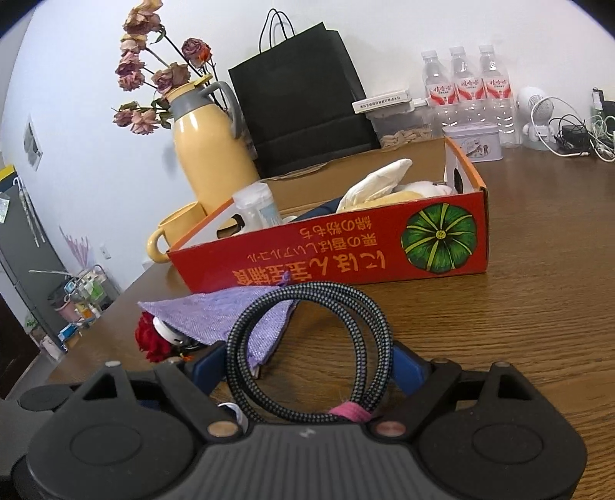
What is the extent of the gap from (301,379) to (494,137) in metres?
0.493

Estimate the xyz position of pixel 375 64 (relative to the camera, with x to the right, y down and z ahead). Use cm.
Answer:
(14.5, -45.7, 47.7)

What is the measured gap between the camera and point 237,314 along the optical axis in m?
0.256

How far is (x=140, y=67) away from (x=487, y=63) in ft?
2.391

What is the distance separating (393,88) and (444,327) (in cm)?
55.3

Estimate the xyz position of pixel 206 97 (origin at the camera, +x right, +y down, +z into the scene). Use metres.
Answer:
(-0.201, -0.353, 0.456)

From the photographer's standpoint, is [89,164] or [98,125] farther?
[89,164]

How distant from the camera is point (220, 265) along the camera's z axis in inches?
11.23

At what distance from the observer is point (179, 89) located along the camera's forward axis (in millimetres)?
422

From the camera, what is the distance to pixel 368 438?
2.08 inches

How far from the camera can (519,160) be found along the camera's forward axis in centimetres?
36.9

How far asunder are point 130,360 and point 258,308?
0.244 meters

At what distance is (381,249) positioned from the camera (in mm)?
216

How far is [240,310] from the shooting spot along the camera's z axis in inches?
10.21

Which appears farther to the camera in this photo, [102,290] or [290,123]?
[102,290]

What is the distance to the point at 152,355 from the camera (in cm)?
24.0

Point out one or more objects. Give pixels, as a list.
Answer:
- coiled braided cable (308,346)

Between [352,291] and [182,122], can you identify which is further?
[182,122]
